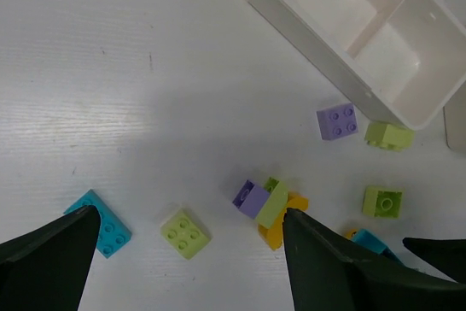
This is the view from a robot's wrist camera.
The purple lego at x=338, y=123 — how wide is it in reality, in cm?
3.5 cm
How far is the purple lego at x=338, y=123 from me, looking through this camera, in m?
0.343 m
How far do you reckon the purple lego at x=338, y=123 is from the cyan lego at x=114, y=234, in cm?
25.3 cm
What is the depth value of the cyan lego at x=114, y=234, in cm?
33.2 cm
